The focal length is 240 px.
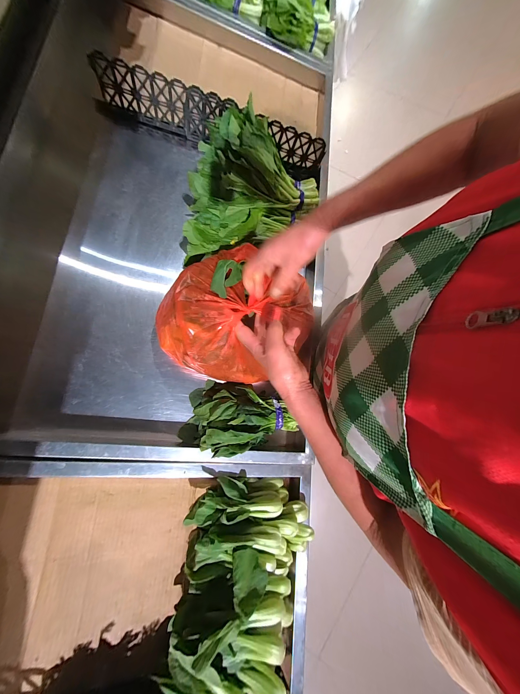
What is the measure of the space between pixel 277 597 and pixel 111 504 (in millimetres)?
345

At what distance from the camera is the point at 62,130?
591 mm

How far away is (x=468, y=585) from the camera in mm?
127

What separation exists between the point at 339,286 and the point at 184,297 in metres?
1.228

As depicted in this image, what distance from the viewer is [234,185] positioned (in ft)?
1.711

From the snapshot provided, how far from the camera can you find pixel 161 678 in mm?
370

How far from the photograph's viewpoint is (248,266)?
358mm

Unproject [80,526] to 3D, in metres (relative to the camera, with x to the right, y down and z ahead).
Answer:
(-0.326, 0.327, 0.431)

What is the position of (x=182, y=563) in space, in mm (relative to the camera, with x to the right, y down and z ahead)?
(-155, 431, 471)

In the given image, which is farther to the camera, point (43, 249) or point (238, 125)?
point (43, 249)

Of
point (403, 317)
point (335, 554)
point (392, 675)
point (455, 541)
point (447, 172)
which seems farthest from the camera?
point (335, 554)

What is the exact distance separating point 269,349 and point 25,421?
505mm

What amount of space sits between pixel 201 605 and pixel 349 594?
1504mm

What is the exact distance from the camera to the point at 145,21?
2.057 feet

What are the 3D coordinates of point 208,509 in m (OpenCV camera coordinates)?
(-0.096, 0.301, 0.438)

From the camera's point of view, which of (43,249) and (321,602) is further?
(321,602)

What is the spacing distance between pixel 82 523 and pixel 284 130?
98.0 centimetres

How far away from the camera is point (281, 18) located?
67.3cm

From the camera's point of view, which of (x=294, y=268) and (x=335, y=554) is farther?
(x=335, y=554)

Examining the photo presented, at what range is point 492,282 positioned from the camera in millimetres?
141

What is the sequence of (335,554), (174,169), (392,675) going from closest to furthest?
(174,169)
(392,675)
(335,554)

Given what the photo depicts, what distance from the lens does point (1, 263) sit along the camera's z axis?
0.609m

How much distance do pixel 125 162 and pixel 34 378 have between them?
1.797 feet
